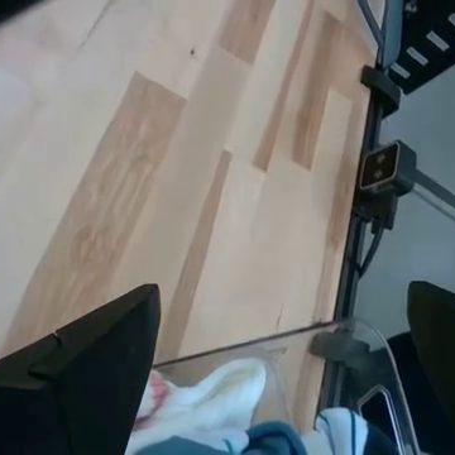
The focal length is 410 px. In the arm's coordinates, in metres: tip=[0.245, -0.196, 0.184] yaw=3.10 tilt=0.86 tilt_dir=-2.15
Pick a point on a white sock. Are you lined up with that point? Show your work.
White sock: pixel (211, 398)
Going straight down, the gripper lands at: (117, 350)
Gap right in the image ~ 0.041 m
Gap up in the image ~ -0.028 m
Image right, in the arm's axes = (cos(yaw), sin(yaw)) = (cos(3.10), sin(3.10)) = (-0.999, 0.042)
Image up, in the arm's axes = (-sin(yaw), cos(yaw)) = (-0.042, -0.999)
Move = gap right * image right + gap up * image up = 0.041 * (-0.999, 0.042) + (-0.028) * (-0.042, -0.999) = (-0.040, 0.030) m
Target = tip + move = (0.245, -0.196) + (-0.040, 0.030) = (0.205, -0.166) m
Length of the move = sqrt((-0.040)**2 + 0.030**2) = 0.050 m
Lined up (within 0.02 m)? 0.050 >= 0.02, so no
